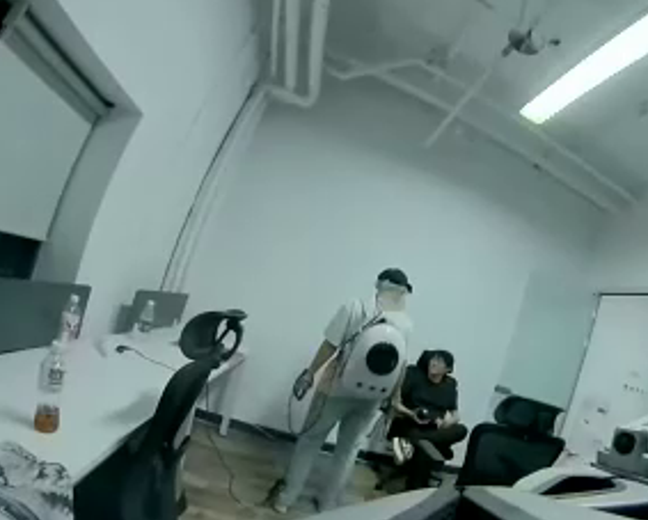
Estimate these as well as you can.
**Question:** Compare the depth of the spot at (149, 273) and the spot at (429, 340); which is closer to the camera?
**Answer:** The spot at (149, 273).

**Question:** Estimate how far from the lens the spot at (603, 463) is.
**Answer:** Approximately 0.17 m.

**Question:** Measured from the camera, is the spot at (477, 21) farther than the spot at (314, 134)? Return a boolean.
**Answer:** False

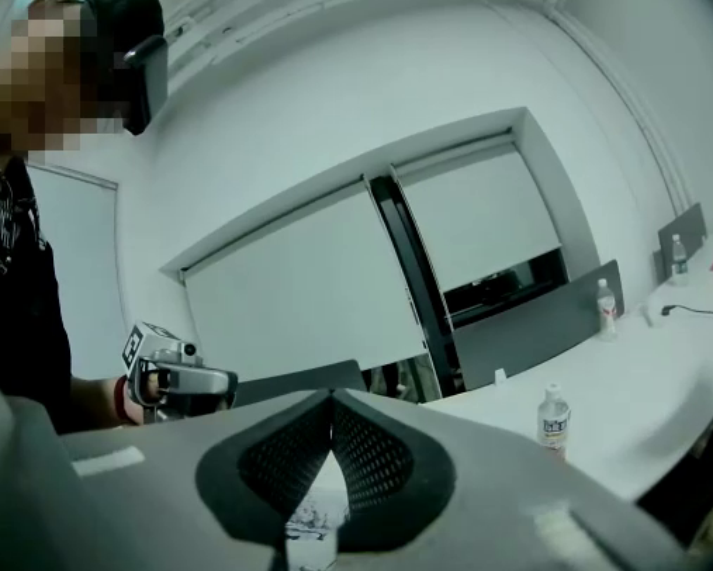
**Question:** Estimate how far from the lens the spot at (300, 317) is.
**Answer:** Approximately 1.00 m.

